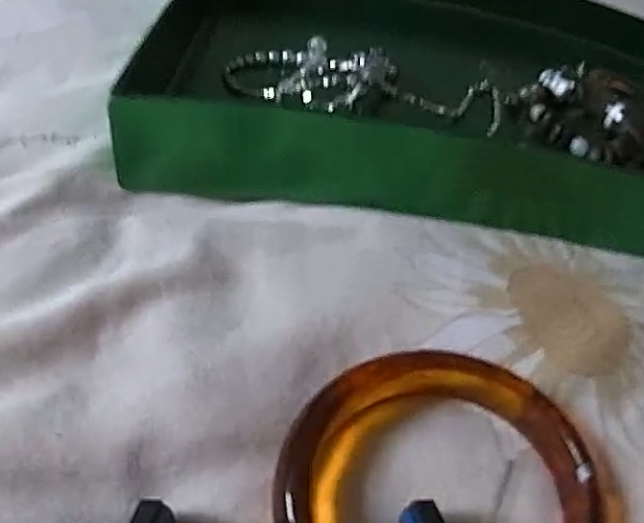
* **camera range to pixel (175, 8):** 22.5 centimeters
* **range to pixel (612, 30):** 34.2 centimeters
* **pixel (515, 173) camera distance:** 17.6 centimeters
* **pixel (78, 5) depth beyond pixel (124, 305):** 15.0 centimeters
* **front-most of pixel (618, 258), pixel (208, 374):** Pixel (208, 374)
